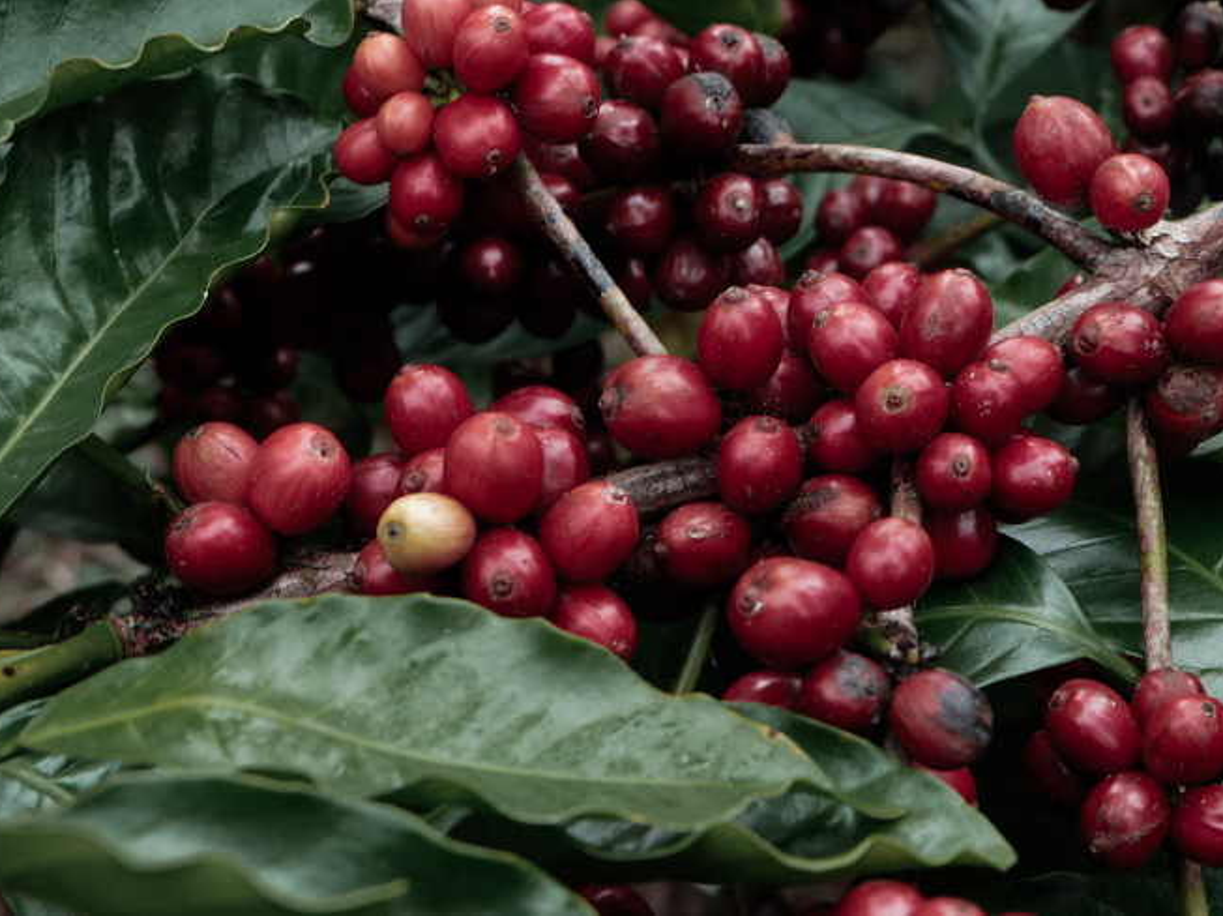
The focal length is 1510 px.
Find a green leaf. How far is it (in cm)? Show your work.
Position in the image: (427, 716)
Edges: (53, 701), (899, 813)
Apparent size = sqrt((899 - 53)^2 + (813 - 701)^2) = 853 px
Real size ≈ 9.8 cm
Depth = focal length * real size / apparent size = 1510 * 9.8 / 853 = 17.3 cm
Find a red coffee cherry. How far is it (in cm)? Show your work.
Position in the image: (793, 611)
Edges: (729, 613), (858, 611)
Apparent size = sqrt((858 - 729)^2 + (613 - 611)^2) = 129 px
Real size ≈ 1.6 cm
Depth = focal length * real size / apparent size = 1510 * 1.6 / 129 = 18.7 cm
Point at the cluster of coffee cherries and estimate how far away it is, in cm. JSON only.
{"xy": [1141, 767], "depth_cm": 19.4}
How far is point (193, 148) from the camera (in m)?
0.24
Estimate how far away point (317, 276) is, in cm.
29.0
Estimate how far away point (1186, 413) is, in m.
0.21
